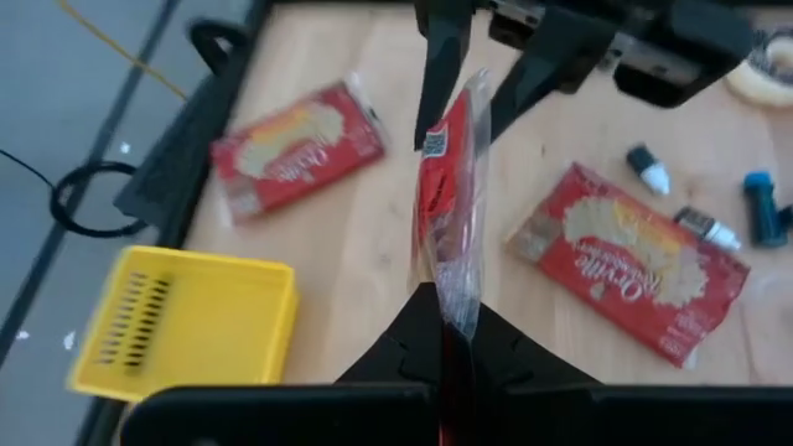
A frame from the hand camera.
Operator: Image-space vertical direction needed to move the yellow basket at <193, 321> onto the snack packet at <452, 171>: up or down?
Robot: Up
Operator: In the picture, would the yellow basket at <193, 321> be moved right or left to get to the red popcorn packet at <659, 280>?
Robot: Right
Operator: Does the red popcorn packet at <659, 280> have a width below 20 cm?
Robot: Yep
